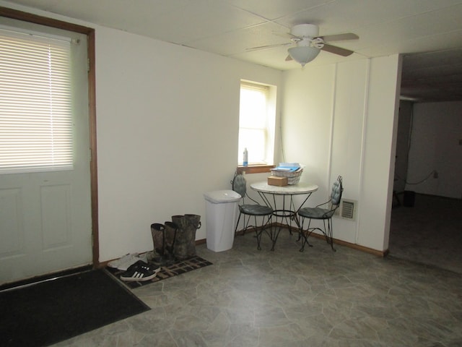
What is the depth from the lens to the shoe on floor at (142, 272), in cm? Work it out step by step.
Opposite edges: (123, 271), (159, 271)
Real size across the line of sight ≈ 34.3 cm
Size in pixels = 159 − 123 = 36 px
Focal length ≈ 320 px
Depth = focal length × real size ÷ size in pixels = 320 × 34.3 ÷ 36 = 304.9 cm
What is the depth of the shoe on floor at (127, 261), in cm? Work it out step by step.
Opposite edges: (109, 267), (139, 254)
Real size across the line of sight ≈ 32.6 cm
Size in pixels = √((139 − 109)² + (267 − 254)²) = 33 px
Depth = focal length × real size ÷ size in pixels = 320 × 32.6 ÷ 33 = 316.1 cm
